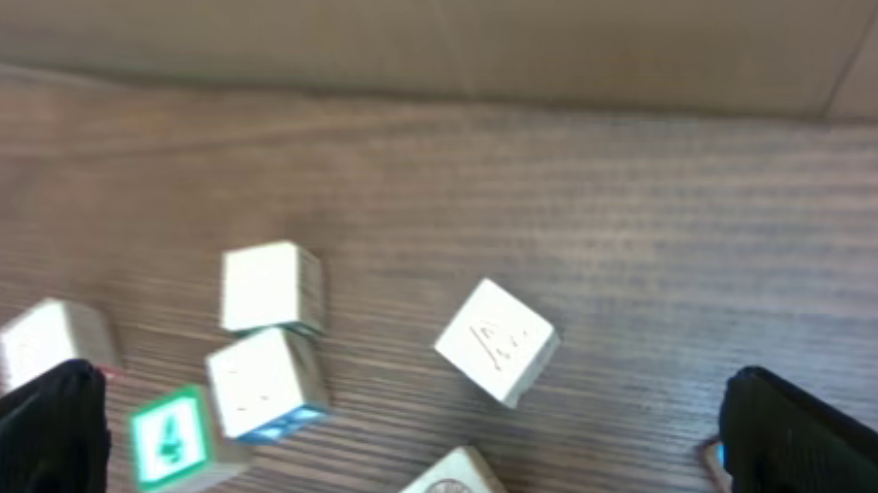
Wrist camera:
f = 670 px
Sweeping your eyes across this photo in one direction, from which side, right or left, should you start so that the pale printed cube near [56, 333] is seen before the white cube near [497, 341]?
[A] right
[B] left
[B]
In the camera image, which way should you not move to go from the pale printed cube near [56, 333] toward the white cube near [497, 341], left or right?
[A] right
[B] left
[B]
